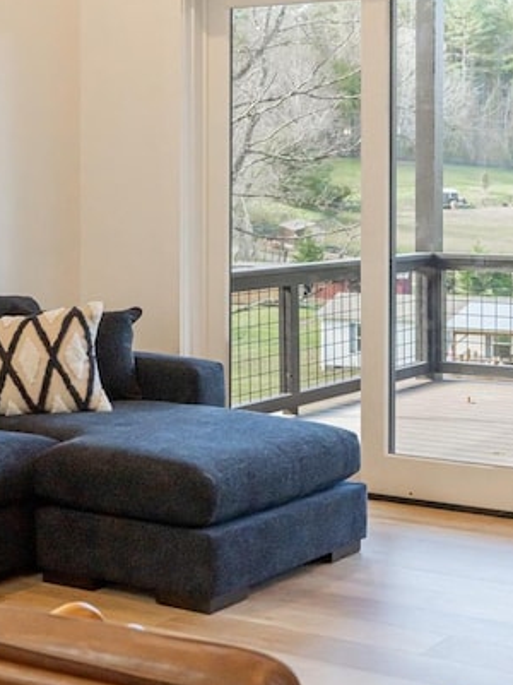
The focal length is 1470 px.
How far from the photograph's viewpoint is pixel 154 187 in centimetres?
643

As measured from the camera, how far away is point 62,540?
4.70 m

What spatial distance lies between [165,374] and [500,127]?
1591 mm

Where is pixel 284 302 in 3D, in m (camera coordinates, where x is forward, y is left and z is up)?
(6.26, -0.12, 0.17)

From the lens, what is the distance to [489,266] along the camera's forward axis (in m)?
5.71

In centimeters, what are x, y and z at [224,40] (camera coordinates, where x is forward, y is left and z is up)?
(634, 14, 129)

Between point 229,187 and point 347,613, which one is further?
point 229,187

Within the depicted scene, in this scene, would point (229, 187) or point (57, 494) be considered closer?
point (57, 494)

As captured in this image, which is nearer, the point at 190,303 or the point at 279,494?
the point at 279,494

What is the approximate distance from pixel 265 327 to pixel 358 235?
607 mm

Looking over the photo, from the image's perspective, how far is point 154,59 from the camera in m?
6.39

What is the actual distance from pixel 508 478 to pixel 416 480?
0.40m

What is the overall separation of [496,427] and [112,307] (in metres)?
1.90

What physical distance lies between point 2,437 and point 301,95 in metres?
2.12

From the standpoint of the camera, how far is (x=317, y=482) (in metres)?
4.91

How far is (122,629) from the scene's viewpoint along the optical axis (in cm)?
195

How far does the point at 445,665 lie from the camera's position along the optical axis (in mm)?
3932

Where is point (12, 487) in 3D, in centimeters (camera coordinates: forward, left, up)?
(471, 79, -47)

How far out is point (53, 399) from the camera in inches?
211

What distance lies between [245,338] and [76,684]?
456cm

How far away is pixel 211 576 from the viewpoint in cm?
441
